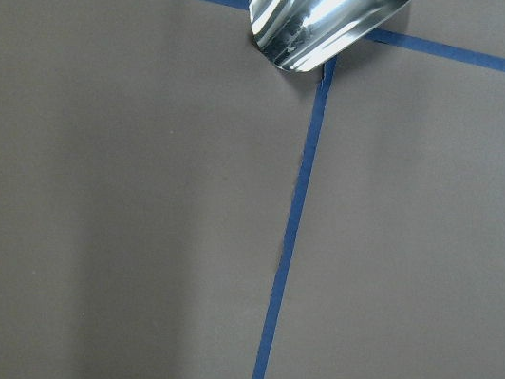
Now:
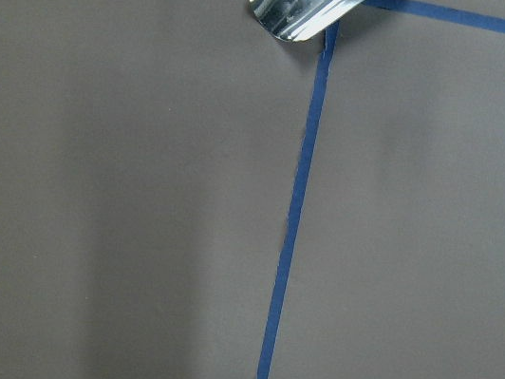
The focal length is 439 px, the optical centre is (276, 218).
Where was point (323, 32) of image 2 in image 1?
[322, 64]
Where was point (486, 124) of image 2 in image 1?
[475, 155]
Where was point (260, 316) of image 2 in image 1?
[254, 335]
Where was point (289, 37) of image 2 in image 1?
[291, 67]
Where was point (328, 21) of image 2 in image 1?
[330, 53]
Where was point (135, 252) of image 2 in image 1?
[132, 269]
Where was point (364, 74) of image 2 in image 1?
[360, 103]
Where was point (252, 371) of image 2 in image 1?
out of view
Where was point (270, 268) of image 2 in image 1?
[264, 287]
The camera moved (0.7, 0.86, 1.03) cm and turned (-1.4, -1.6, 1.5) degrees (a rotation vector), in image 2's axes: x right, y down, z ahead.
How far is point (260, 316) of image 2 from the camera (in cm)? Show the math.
In image 1: (254, 335)
Lens distortion: small
Without the rotation = (254, 335) rotated by (1.4, 1.6, -1.5) degrees = (269, 324)
Shift in x = 269 - 260 = 9 px, too small to triangulate
Depth by eye: about 36.6 cm
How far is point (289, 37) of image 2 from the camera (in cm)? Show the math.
In image 1: (291, 67)
Lens distortion: small
Without the rotation = (291, 67) rotated by (1.4, 1.6, -1.5) degrees = (299, 54)
Shift in y = 54 - 37 = 17 px
Pixels from centre = 54 - 218 = -164 px
Depth = (focal length * move down - pixels from centre * move ahead) / shift = (439 * 0.86 - (-164) * 1.03) / 17 = (377.54 - (-168.92)) / 17 = 546.46 / 17 = 32.1 cm
